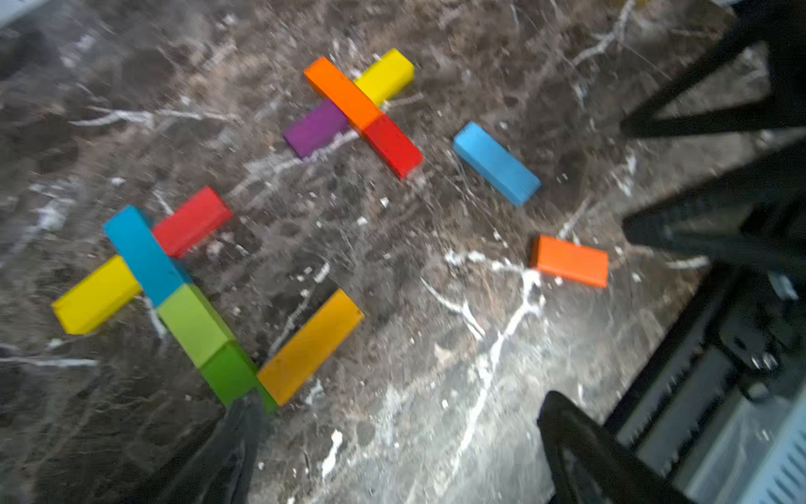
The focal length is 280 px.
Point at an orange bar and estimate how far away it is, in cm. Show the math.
Location: (563, 259)
Edges: (533, 251), (607, 271)
Span in pixels = √((607 − 533)² + (271 − 251)²) = 77 px
Physical span ≈ 6.6 cm
Distance = focal length × physical span / span in pixels = 280 × 6.6 / 77 = 24.0 cm
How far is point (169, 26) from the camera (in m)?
0.32
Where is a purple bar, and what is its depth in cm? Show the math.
Location: (315, 130)
Edges: (292, 148), (340, 111)
Span in pixels = √((340 − 292)² + (148 − 111)²) = 61 px
Physical span ≈ 5.9 cm
Distance = focal length × physical span / span in pixels = 280 × 5.9 / 61 = 27.1 cm
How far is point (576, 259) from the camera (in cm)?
24.9
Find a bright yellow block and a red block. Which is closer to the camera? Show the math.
Bright yellow block: pixel (331, 324), depth ≈ 23.1 cm
Red block: pixel (393, 145), depth ≈ 27.4 cm
Compare the depths: 23.1 < 27.4
Closer to the camera: bright yellow block
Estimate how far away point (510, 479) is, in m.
0.22
